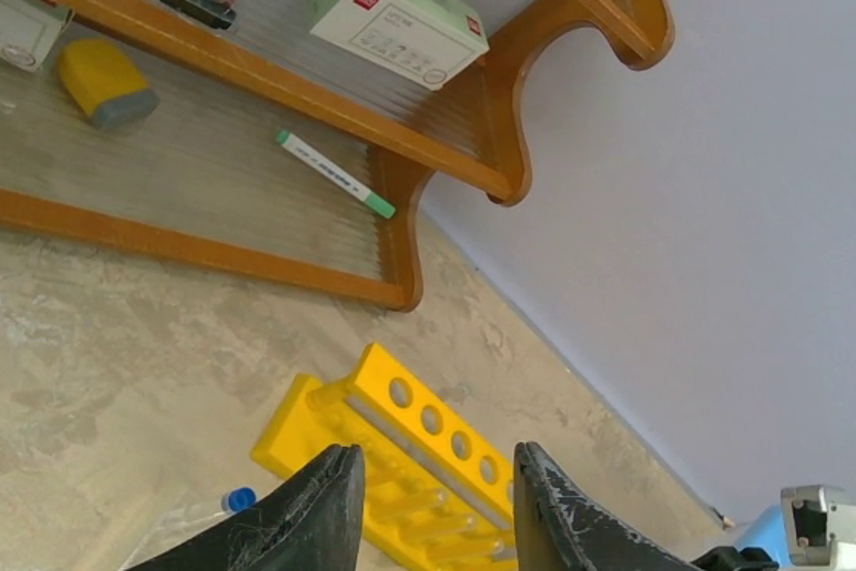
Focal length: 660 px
> By how much should the gripper move forward to bring its tips level with the white-and-green box located at (387, 14)?
339 mm
> Are my finger tips less than 200 mm off from the rack located at (183, 194)? (yes/no)
no
> The white-and-green box located at (387, 14) is to the right of the end effector, true? (yes/no)
no
